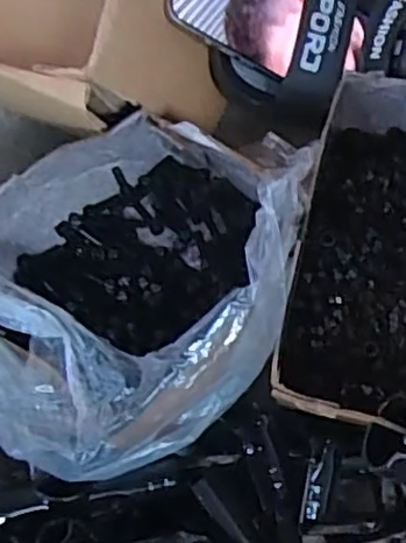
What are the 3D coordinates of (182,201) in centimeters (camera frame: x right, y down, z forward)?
(-1.3, -4.9, 52.3)

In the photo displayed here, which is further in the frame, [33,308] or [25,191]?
[25,191]

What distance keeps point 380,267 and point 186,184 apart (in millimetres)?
162

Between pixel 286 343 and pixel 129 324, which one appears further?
pixel 129 324

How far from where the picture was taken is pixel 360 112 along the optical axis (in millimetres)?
475

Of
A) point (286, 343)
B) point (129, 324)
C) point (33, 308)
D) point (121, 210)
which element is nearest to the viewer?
point (33, 308)

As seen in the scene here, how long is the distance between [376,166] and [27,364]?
0.832ft

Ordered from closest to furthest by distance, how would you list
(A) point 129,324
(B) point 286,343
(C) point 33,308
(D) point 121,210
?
(C) point 33,308 < (B) point 286,343 < (A) point 129,324 < (D) point 121,210

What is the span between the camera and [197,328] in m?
0.370

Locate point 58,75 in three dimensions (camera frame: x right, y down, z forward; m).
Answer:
(-0.078, -0.108, 0.427)

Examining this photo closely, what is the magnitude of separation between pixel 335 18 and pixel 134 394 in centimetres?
27.2

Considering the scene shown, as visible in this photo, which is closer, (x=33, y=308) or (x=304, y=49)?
(x=33, y=308)

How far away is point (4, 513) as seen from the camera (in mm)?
390

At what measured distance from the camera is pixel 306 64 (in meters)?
0.460

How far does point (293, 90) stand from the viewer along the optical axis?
0.474 meters

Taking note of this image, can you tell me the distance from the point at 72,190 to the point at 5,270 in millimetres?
71

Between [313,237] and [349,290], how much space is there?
1.63 inches

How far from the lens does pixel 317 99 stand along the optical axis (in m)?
0.472

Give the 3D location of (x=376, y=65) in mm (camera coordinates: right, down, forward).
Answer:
(109, -127, 442)

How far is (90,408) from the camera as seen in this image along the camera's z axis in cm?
37.7

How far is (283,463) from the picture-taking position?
437 mm

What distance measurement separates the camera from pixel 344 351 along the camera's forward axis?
1.422 feet

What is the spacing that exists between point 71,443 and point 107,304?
143mm
